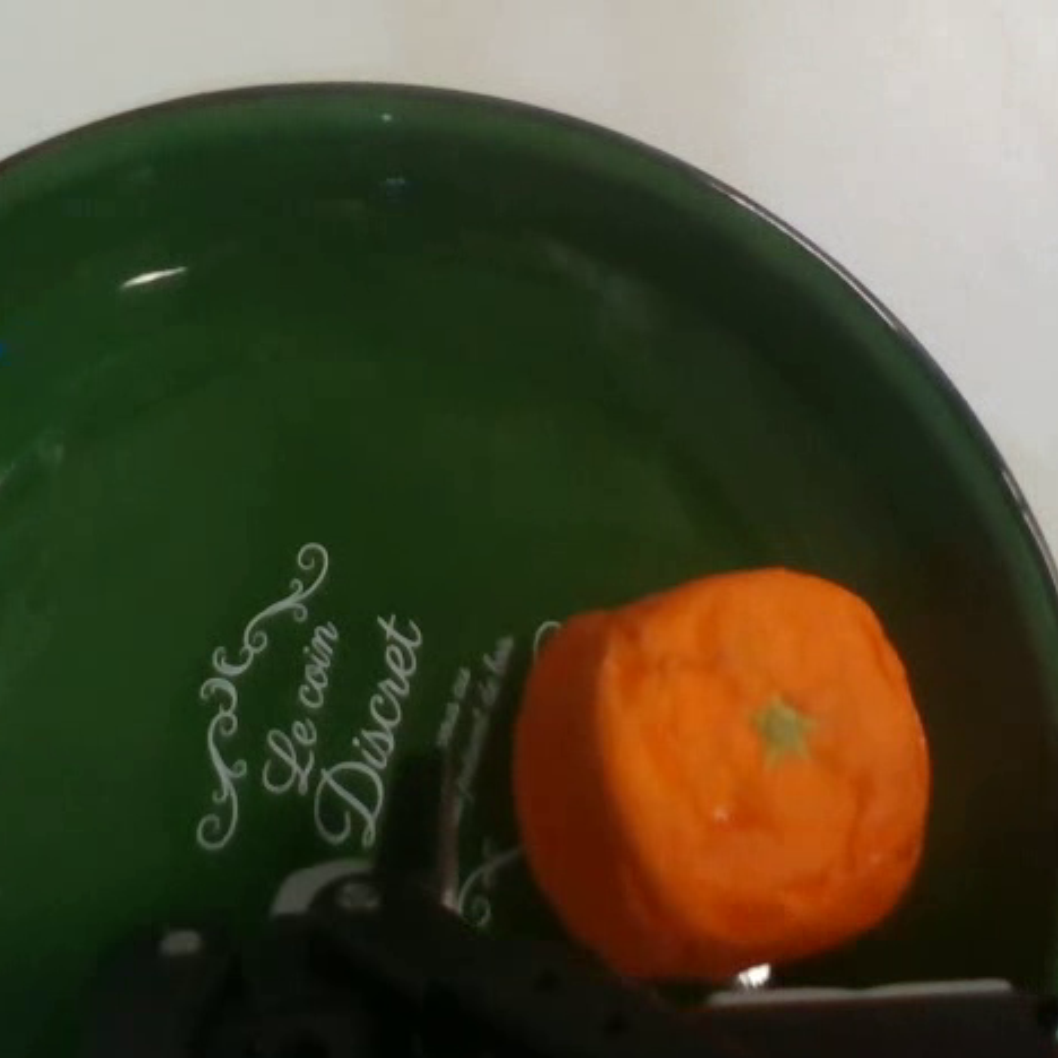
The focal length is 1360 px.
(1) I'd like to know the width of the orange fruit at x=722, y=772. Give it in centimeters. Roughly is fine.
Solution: 7 cm
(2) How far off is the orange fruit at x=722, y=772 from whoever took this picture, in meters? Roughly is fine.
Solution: 0.19 m
